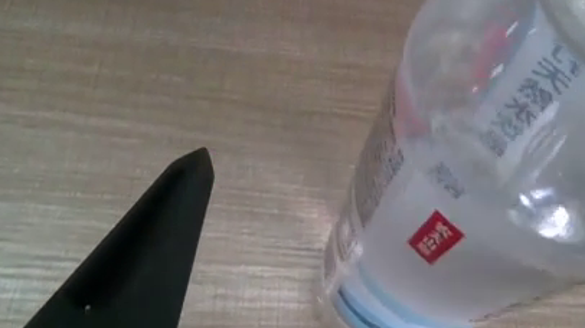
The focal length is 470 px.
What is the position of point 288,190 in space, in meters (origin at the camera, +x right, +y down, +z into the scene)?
(-0.001, 0.013, 0.237)

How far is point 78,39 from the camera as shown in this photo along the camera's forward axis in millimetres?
264

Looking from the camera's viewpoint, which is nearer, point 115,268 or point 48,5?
point 115,268

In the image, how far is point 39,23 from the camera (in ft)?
0.871

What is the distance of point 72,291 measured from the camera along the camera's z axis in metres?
0.082

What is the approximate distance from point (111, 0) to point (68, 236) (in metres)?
0.134

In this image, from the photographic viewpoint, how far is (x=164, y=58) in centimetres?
26.5

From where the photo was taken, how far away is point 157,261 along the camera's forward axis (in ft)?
0.304

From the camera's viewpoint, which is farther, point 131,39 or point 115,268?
point 131,39

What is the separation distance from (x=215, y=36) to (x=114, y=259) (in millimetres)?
206

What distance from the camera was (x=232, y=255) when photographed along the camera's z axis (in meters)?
0.219

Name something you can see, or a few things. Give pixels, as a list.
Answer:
- bottle [502, 174]

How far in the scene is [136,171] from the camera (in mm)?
236

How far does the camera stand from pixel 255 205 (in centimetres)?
23.2

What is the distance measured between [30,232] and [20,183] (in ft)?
0.080

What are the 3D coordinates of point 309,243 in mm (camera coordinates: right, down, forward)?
(8, 39, 226)

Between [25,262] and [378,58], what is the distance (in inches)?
8.04
